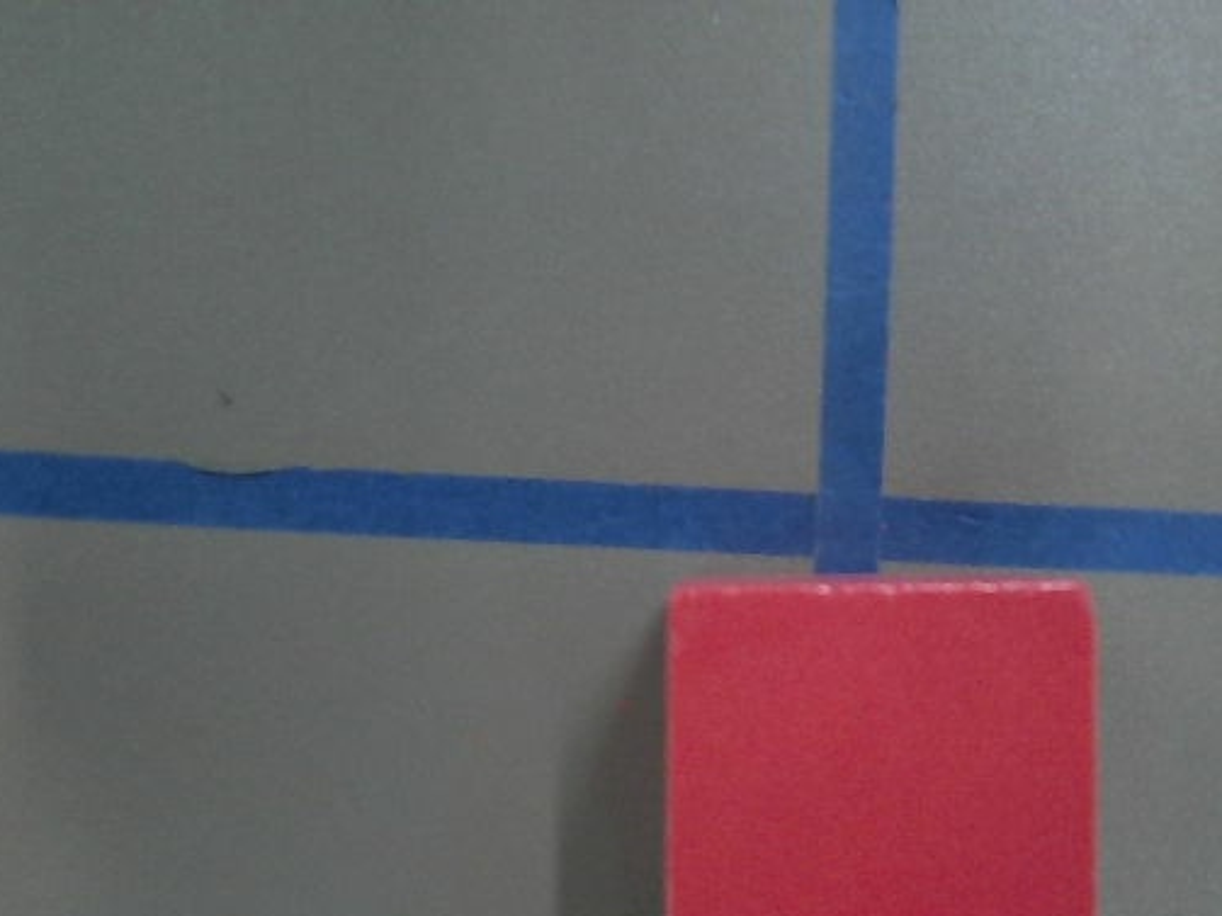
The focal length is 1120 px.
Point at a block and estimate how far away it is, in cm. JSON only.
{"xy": [883, 739], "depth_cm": 13.7}
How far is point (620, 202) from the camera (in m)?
0.174
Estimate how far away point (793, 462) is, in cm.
17.6
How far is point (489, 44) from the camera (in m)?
0.174
